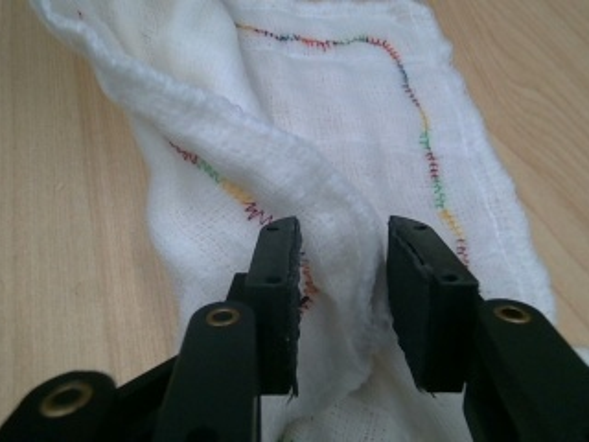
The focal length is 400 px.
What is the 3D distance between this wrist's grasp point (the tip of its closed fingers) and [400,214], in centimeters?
4.3

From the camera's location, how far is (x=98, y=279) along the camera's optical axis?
13.8cm

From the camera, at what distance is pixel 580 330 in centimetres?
13.4

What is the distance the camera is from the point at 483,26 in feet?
0.664

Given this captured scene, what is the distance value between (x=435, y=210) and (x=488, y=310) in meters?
0.089

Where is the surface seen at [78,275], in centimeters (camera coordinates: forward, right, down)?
(13.8, -7.3, 1.8)

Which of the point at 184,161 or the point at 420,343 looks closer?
the point at 420,343

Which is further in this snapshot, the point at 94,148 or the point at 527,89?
the point at 527,89

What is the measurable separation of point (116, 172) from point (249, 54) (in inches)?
3.01

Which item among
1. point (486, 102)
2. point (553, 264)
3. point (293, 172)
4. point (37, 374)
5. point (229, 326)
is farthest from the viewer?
point (486, 102)

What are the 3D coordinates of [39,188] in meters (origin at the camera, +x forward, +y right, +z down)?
(0.152, -0.095, -0.012)

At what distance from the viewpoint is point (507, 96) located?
181 mm

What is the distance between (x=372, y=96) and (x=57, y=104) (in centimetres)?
13.4

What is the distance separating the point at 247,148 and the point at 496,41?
0.165 m

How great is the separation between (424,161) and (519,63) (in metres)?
0.084

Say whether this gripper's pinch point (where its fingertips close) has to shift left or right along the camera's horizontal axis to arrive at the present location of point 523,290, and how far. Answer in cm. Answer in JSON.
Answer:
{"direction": "right", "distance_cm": 6.6}

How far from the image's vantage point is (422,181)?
0.156 m

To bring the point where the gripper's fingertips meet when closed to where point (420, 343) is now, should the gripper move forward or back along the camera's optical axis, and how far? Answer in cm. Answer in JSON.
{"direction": "back", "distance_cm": 4.1}

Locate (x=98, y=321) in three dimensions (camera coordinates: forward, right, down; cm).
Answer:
(13.1, -6.3, 3.3)

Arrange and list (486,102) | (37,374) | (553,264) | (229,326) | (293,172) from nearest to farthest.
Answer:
(229,326)
(293,172)
(37,374)
(553,264)
(486,102)

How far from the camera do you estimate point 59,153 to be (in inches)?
6.28

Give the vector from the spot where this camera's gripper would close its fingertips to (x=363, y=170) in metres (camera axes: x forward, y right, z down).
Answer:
(0.042, 0.014, -0.026)

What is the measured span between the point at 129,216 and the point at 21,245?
3.7 cm

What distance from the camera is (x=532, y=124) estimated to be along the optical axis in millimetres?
175

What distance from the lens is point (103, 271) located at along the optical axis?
13.9 cm

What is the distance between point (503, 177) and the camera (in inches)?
6.14

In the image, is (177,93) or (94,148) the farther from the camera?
(94,148)
